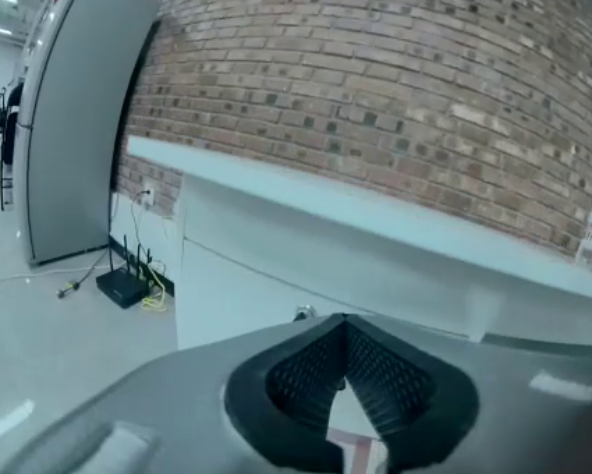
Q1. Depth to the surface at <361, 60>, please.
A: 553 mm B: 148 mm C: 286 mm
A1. A

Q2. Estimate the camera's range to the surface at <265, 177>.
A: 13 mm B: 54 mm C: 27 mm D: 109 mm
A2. D

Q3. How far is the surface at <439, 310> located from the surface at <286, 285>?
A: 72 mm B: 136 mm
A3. B

